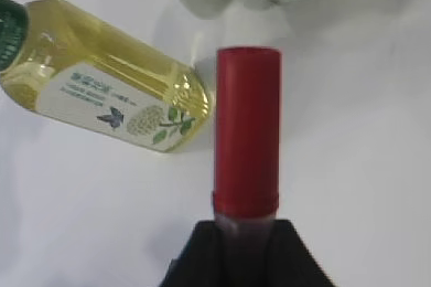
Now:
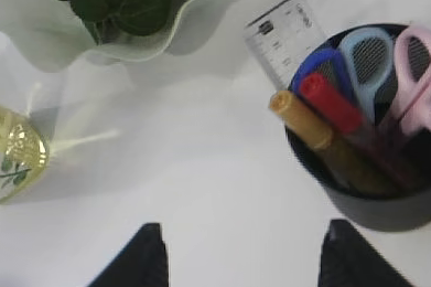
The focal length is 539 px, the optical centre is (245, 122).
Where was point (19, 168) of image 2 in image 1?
[184, 117]
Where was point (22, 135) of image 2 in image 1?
[187, 85]
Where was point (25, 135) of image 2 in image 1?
[190, 85]
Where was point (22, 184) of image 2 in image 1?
[188, 134]
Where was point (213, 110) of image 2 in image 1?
[377, 49]
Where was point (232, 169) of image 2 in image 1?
[399, 113]
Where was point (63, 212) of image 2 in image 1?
hidden
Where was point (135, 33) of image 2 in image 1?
out of view
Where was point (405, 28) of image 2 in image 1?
out of view
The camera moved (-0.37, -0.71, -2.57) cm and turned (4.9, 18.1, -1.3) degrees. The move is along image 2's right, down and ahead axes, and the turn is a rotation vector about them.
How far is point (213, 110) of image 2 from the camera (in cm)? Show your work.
In image 1: (377, 49)
Lens distortion: small
Without the rotation = (377, 49) rotated by (-4.9, -18.1, 1.3) degrees = (205, 98)
Disparity in y = 98 - 110 = -12 px
Pixels from centre = 98 - 122 = -24 px
Depth = (focal length * move down - pixels from centre * move ahead) / disparity = (539 * (-0.71) - (-24) * (-2.57)) / (-12) = (-382.69 - 61.68) / (-12) = -444.37 / (-12) = 37.0 cm
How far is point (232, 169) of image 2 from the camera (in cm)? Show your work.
In image 1: (399, 113)
Lens distortion: small
Without the rotation = (399, 113) rotated by (-4.9, -18.1, 1.3) degrees = (224, 160)
Disparity in y = 160 - 169 = -9 px, too small to triangulate
Estimated depth ~ 35.2 cm
